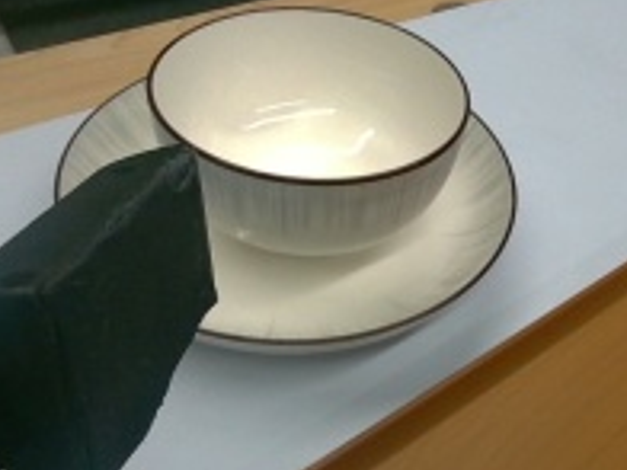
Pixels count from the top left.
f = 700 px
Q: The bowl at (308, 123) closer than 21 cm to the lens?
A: No
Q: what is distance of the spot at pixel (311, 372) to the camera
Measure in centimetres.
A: 25.5 cm
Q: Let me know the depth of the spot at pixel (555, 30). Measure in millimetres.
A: 449 mm
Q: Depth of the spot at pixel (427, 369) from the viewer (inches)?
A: 10.0 in
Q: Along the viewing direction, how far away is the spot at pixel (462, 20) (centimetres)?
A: 45.3 cm
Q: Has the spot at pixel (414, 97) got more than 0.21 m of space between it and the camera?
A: Yes
